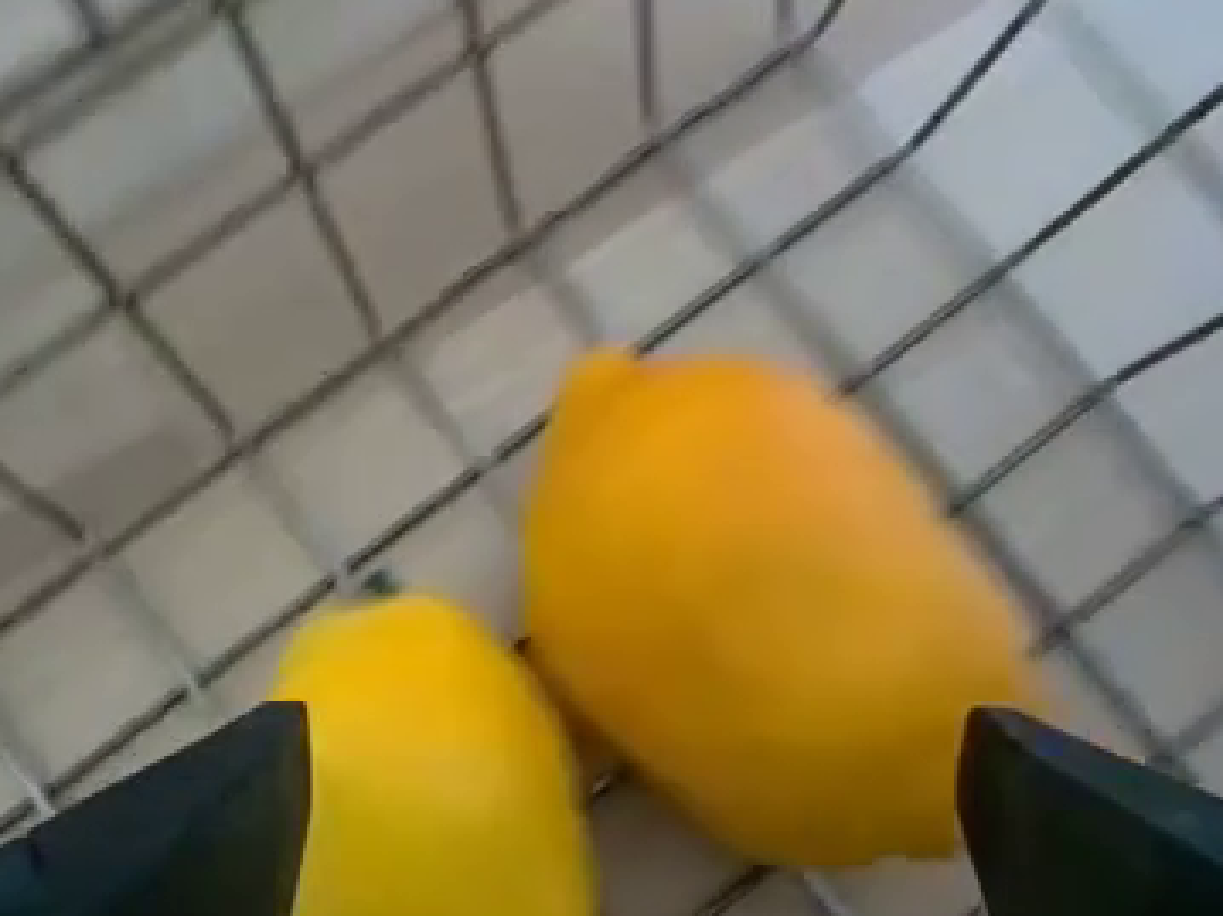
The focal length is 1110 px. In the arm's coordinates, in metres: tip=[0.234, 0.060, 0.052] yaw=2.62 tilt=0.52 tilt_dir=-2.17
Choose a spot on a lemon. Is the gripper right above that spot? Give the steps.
Lemon: pixel (417, 859)
Spot straight below the gripper: (567, 755)
Offset right in the picture ≈ -0.019 m
Offset up in the picture ≈ -0.013 m
Picture right, in the arm's axes = (cos(yaw), sin(yaw)) = (cos(2.62), sin(2.62)) = (-0.867, 0.498)
Picture up, in the arm's axes = (-sin(yaw), cos(yaw)) = (-0.498, -0.867)
Move = offset right * picture right + offset up * picture up = -0.019 * (-0.867, 0.498) + (-0.013) * (-0.498, -0.867) = (0.023, 0.002) m
Goal = tip + move = (0.234, 0.060) + (0.023, 0.002) = (0.257, 0.062) m
Length of the move = sqrt(0.023^2 + 0.002^2) = 0.023 m
Lined up (within 0.02 m)? 0.023 >= 0.02, so no
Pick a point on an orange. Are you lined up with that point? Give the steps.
Orange: pixel (768, 621)
Spot straight below the gripper: (567, 755)
Offset right in the picture ≈ 0.022 m
Offset up in the picture ≈ 0.015 m
Picture right, in the arm's axes = (cos(yaw), sin(yaw)) = (cos(2.62), sin(2.62)) = (-0.867, 0.498)
Picture up, in the arm's axes = (-sin(yaw), cos(yaw)) = (-0.498, -0.867)
Move = offset right * picture right + offset up * picture up = 0.022 * (-0.867, 0.498) + 0.015 * (-0.498, -0.867) = (-0.027, -0.002) m
Goal = tip + move = (0.234, 0.060) + (-0.027, -0.002) = (0.207, 0.058) m
Length of the move = sqrt((-0.027)^2 + (-0.002)^2) = 0.027 m
Lined up (within 0.02 m)? 0.027 >= 0.02, so no
